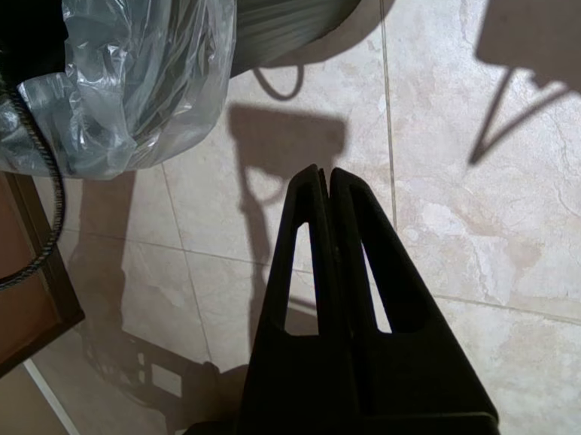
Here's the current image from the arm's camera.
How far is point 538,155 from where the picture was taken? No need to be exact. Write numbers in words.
Thirty-nine centimetres.
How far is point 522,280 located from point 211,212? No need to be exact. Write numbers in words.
Thirty-six centimetres.
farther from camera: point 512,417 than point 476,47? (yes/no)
Yes.
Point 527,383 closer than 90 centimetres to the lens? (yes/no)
Yes.
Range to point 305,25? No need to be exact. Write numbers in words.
Thirty-four centimetres.
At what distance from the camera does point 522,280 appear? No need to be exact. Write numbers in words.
Forty-five centimetres.
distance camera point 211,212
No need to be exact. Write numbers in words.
Sixty-two centimetres.
